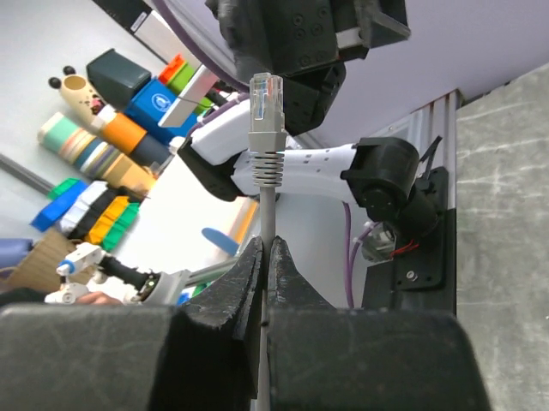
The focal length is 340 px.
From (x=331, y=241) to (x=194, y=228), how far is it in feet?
6.25

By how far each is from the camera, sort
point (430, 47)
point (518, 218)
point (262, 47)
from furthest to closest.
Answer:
point (430, 47) > point (518, 218) > point (262, 47)

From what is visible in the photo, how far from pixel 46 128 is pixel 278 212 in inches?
82.17

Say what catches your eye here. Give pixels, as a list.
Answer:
- clear plug (265,92)
- grey cable (267,206)

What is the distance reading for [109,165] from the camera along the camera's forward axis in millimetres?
2322

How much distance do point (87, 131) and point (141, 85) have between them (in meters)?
0.50

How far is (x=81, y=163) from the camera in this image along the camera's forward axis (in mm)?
2268

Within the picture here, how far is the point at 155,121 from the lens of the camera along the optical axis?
2446 millimetres

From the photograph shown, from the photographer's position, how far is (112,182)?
2284mm

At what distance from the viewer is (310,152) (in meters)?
0.46

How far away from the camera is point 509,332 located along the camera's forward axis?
0.31 m

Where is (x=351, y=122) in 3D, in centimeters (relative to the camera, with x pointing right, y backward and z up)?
(15.3, -73.5, 17.9)

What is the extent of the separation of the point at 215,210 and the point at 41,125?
1254 millimetres

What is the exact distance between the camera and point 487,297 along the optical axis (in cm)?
34.6

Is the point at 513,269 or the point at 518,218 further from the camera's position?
the point at 518,218

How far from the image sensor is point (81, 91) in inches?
91.21

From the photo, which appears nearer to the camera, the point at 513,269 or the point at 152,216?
the point at 513,269

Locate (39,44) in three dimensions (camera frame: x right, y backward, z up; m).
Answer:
(-1.636, -2.266, 1.081)
